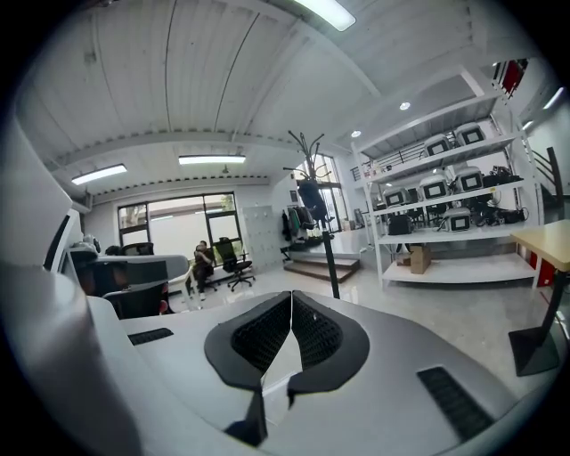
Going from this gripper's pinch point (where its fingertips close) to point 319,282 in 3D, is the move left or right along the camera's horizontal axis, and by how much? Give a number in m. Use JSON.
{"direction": "right", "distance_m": 0.528}

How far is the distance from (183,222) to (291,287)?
3.379 m

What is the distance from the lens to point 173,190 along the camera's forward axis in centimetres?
296.1

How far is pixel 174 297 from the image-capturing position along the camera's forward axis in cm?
233.9

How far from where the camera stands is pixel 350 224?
6.294 metres

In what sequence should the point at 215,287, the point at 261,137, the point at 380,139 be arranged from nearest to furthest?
the point at 380,139 → the point at 261,137 → the point at 215,287

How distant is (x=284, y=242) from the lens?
14.750 feet

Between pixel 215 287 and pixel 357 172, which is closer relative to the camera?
pixel 215 287

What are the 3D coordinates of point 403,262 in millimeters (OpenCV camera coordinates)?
(1529, 476, 1462)

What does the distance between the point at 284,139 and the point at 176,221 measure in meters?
3.534

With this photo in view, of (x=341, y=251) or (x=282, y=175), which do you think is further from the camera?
(x=282, y=175)

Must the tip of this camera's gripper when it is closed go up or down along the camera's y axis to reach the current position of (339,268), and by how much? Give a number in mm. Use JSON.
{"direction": "down", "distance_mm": 726}

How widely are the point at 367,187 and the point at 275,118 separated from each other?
1.805 metres

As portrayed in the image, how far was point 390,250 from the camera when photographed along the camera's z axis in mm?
1803

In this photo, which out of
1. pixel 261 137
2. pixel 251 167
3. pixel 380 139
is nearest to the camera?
pixel 380 139

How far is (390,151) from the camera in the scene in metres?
1.569

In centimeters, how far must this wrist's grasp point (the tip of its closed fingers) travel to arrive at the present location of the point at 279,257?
395.3

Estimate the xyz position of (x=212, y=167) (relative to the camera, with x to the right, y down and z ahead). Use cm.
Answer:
(-191.4, -145.8, 289.8)

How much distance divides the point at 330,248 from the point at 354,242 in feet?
9.393

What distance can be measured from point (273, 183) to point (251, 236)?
197.1 centimetres

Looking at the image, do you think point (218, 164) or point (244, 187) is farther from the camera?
point (244, 187)

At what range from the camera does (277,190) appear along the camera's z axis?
4.694m

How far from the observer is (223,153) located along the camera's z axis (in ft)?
8.162

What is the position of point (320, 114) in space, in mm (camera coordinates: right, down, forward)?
(524, -1961, 1915)

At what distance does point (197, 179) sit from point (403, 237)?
451.9cm

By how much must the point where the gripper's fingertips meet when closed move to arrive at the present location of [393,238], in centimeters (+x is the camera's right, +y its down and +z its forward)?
(127.3, 8.6, 130.9)

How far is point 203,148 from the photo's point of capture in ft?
6.897
